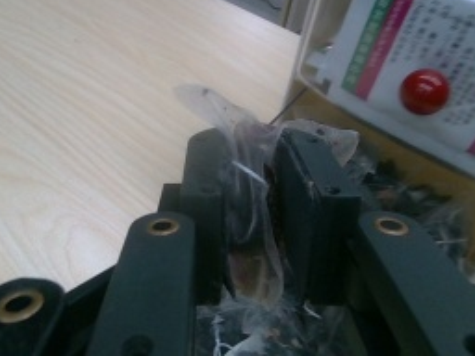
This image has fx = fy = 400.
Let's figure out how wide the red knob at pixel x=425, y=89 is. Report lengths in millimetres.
17 mm.
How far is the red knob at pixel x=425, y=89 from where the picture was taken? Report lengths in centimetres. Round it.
15 cm.
